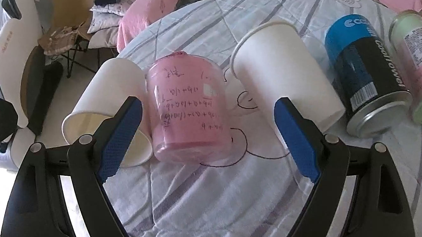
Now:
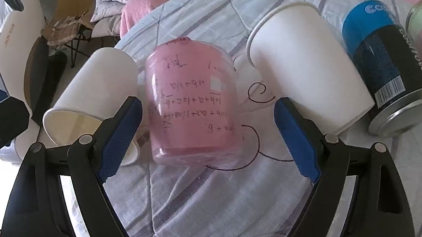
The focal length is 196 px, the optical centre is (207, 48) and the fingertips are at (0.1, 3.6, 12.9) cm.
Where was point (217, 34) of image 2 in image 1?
[210, 49]
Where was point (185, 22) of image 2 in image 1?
[181, 37]
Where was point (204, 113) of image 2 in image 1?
[198, 114]
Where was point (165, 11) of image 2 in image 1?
[162, 26]
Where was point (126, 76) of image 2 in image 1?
[135, 83]
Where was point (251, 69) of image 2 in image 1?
[235, 79]
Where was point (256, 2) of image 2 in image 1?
[247, 18]
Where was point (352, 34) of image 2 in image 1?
[333, 46]
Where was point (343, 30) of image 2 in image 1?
[325, 42]
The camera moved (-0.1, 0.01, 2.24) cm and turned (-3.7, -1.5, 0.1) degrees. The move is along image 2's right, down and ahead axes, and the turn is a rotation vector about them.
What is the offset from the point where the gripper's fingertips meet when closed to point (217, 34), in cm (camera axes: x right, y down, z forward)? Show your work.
Same point in image 1: (210, 49)
Lens distortion: small
With the camera's turn undone = (210, 49) rotated by (3.7, 1.5, -0.1) degrees = (215, 36)
Shift in x = 215 − 217 = -2 px, too small to triangulate
Estimated depth ≈ 22.2 cm
Right of the camera = (x − centre x) × depth ÷ focal length = (217 − 207) × 22.2 ÷ 196 = 1.1 cm
Down from the camera = (y − centre y) × depth ÷ focal length = (34 − 48) × 22.2 ÷ 196 = -1.6 cm
Offset = (right, down, depth) − fingertips = (1.1, -1.6, 22.2) − (0.1, 3.6, 12.9) = (1.0, -5.2, 9.3) cm
Between the fingers? no
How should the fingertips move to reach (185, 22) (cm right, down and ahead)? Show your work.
Same point in image 1: (181, 37)
Lens distortion: small
With the camera's turn undone = (181, 37) rotated by (3.7, 1.5, -0.1) degrees = (186, 24)
Shift in y = 24 − 22 = 2 px, too small to triangulate
Estimated depth ≈ 25.1 cm
Right of the camera = (x − centre x) × depth ÷ focal length = (185 − 207) × 25.1 ÷ 196 = -2.8 cm
Down from the camera = (y − centre y) × depth ÷ focal length = (22 − 48) × 25.1 ÷ 196 = -3.3 cm
Offset = (right, down, depth) − fingertips = (-2.8, -3.3, 25.1) − (0.1, 3.6, 12.9) = (-2.9, -6.9, 12.2) cm
Between the fingers? no
